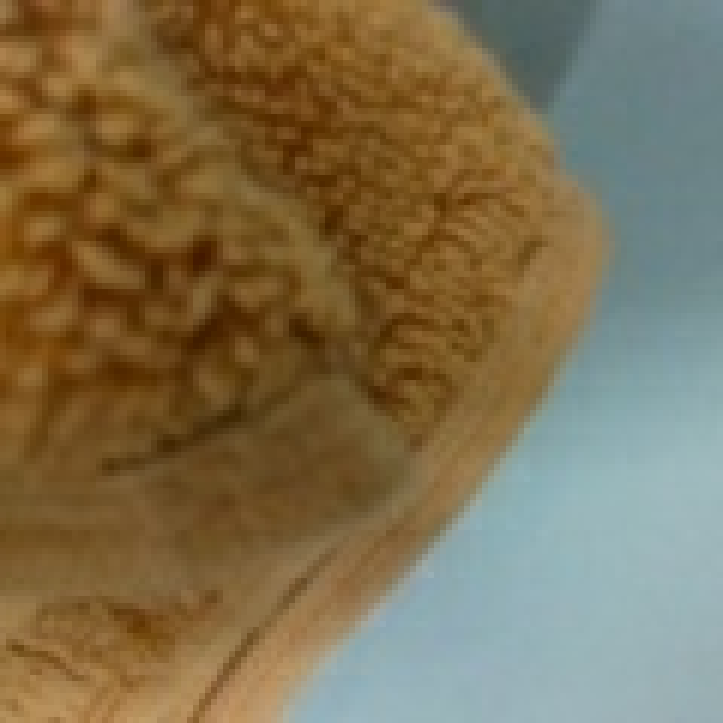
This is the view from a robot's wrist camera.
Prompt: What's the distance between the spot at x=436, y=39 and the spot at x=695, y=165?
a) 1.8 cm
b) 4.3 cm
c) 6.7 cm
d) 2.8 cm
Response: b)

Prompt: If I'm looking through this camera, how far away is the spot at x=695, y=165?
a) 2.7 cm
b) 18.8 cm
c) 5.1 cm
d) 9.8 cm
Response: d)

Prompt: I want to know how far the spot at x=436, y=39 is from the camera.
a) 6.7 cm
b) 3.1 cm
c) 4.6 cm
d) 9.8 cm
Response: a)

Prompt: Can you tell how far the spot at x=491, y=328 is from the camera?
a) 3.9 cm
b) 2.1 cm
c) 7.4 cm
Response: c)

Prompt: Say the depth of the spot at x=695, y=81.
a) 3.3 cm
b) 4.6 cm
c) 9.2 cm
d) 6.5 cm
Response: c)

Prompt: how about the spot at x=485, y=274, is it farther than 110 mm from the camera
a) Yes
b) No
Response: b)

